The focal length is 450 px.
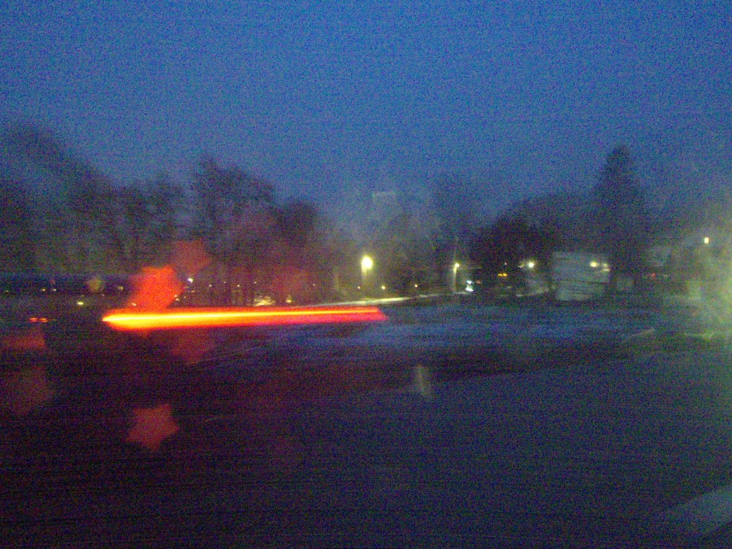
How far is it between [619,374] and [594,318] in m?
8.98

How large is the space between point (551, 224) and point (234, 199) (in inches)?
1563

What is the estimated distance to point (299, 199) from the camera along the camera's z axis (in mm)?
69935

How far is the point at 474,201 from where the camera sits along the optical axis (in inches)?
1751

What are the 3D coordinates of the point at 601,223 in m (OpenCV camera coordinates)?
(31.73, -6.65, 61.08)

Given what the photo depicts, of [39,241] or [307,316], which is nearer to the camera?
[307,316]

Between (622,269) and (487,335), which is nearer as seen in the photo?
(487,335)

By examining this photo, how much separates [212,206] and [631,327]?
164ft

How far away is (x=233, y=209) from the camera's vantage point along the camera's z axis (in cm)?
6060

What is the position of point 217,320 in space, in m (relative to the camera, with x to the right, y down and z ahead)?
(-0.91, 0.27, 2.73)

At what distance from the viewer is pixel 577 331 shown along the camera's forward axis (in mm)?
11903

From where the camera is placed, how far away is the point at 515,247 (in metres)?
42.8

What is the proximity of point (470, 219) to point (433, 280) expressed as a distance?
8.09 m

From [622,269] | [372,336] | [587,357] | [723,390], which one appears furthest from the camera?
[622,269]

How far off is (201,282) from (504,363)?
20.0ft

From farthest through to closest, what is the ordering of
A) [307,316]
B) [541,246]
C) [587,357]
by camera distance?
[541,246], [587,357], [307,316]

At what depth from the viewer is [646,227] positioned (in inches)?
2420

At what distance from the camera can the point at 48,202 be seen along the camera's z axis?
4453 centimetres

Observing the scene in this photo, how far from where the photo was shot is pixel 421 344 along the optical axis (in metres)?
3.31

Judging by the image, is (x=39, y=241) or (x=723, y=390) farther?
(x=39, y=241)

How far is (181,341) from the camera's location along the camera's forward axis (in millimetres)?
2773

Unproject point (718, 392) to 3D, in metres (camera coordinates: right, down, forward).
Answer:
(4.78, 1.54, 6.17)

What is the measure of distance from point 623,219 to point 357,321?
68.6 metres
